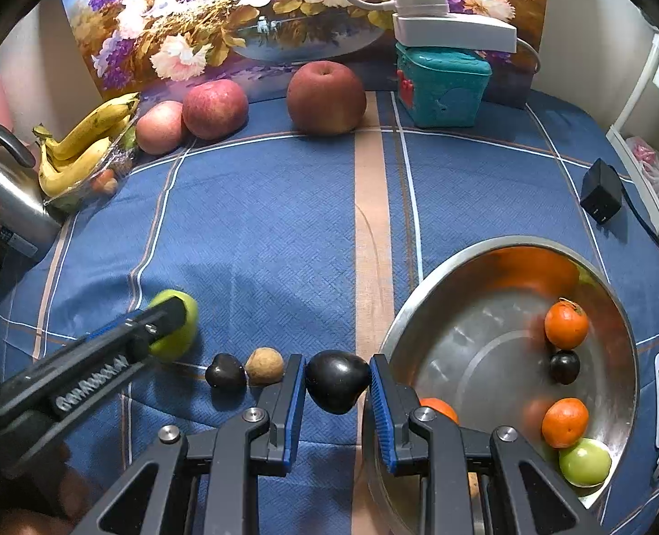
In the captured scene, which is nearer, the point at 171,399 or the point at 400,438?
the point at 400,438

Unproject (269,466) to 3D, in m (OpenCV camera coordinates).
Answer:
(-0.017, 0.054, 0.061)

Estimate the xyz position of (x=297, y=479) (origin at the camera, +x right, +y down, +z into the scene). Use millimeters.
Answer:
(-22, 140, 145)

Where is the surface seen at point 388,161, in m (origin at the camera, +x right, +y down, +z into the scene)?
(0.052, -0.096, 0.233)

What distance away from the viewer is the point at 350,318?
18.2cm

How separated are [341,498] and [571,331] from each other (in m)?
0.196

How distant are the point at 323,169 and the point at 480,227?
0.463 feet

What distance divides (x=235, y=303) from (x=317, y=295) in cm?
6.2

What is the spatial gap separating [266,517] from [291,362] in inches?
5.53

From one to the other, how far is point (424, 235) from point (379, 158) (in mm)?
88

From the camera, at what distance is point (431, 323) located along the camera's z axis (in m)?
0.164

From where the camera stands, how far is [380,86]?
28.6 cm

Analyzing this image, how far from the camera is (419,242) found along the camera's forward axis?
0.646 feet

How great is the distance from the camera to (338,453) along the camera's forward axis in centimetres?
15.0

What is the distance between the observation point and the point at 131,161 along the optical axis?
28.4 centimetres

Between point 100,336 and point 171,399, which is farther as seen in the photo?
point 171,399

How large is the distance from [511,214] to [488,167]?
0.056 metres

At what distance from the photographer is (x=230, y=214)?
0.229m

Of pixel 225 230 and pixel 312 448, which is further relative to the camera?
pixel 225 230

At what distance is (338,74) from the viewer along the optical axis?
0.211 meters

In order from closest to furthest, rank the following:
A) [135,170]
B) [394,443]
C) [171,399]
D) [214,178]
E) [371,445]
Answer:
1. [394,443]
2. [371,445]
3. [171,399]
4. [214,178]
5. [135,170]

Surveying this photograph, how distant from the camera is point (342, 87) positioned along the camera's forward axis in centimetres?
21.2

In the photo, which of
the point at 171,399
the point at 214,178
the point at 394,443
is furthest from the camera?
the point at 214,178
